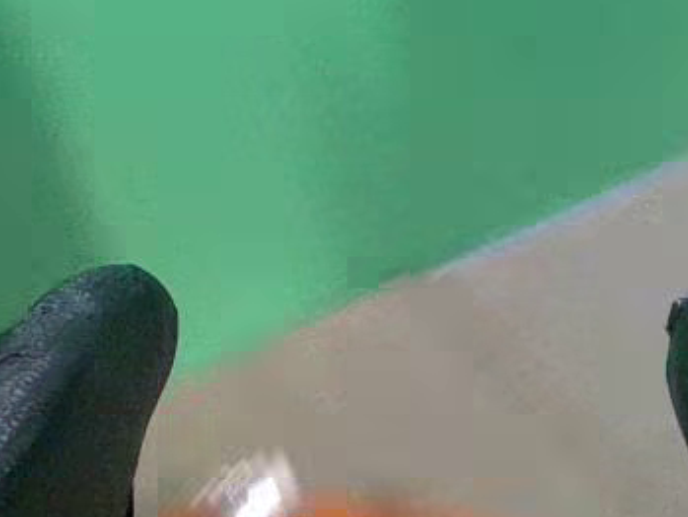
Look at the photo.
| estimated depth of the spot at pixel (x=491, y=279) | 41 cm |
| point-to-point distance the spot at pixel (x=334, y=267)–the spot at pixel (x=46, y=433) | 33 cm |
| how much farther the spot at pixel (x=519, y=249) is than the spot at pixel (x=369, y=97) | 7 cm |
